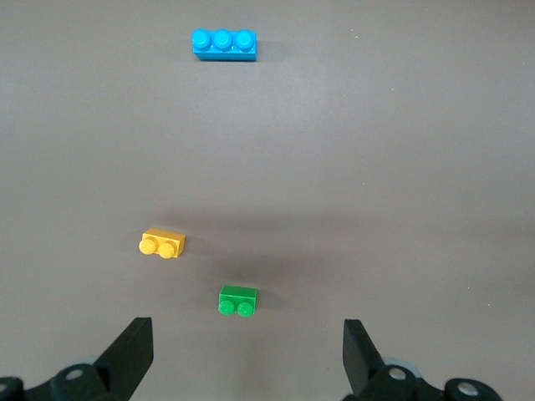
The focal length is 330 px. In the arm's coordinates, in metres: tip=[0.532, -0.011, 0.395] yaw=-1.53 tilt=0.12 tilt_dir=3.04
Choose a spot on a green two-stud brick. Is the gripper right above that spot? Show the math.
Green two-stud brick: at (238, 300)
Spot straight below the gripper: (268, 192)
Error right in the image ~ -0.052 m
Error up in the image ~ -0.177 m
Image right, in the arm's axes = (cos(yaw), sin(yaw)) = (cos(-1.53), sin(-1.53)) = (0.041, -0.999)
Image up, in the arm's axes = (-sin(yaw), cos(yaw)) = (0.999, 0.041)
Move = error right * image right + error up * image up = -0.052 * (0.041, -0.999) + (-0.177) * (0.999, 0.041) = (-0.179, 0.045) m
New position = tip + move = (0.532, -0.011) + (-0.179, 0.045) = (0.353, 0.034) m
Distance to move = sqrt((-0.179)**2 + 0.045**2) = 0.185 m
Lined up (within 0.02 m)? 0.185 >= 0.02, so no
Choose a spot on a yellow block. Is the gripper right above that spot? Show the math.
Yellow block: at (164, 242)
Spot straight below the gripper: (268, 192)
Error right in the image ~ -0.170 m
Error up in the image ~ -0.073 m
Image right, in the arm's axes = (cos(yaw), sin(yaw)) = (cos(-1.53), sin(-1.53)) = (0.041, -0.999)
Image up, in the arm's axes = (-sin(yaw), cos(yaw)) = (0.999, 0.041)
Move = error right * image right + error up * image up = -0.170 * (0.041, -0.999) + (-0.073) * (0.999, 0.041) = (-0.080, 0.167) m
New position = tip + move = (0.532, -0.011) + (-0.080, 0.167) = (0.452, 0.156) m
Distance to move = sqrt((-0.080)**2 + 0.167**2) = 0.185 m
Lined up (within 0.02 m)? 0.185 >= 0.02, so no
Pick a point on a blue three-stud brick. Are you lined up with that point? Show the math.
Blue three-stud brick: at (212, 45)
Spot straight below the gripper: (268, 192)
Error right in the image ~ -0.076 m
Error up in the image ~ 0.227 m
Image right, in the arm's axes = (cos(yaw), sin(yaw)) = (cos(-1.53), sin(-1.53)) = (0.041, -0.999)
Image up, in the arm's axes = (-sin(yaw), cos(yaw)) = (0.999, 0.041)
Move = error right * image right + error up * image up = -0.076 * (0.041, -0.999) + 0.227 * (0.999, 0.041) = (0.224, 0.085) m
New position = tip + move = (0.532, -0.011) + (0.224, 0.085) = (0.756, 0.074) m
Distance to move = sqrt(0.224**2 + 0.085**2) = 0.240 m
Lined up (within 0.02 m)? 0.240 >= 0.02, so no
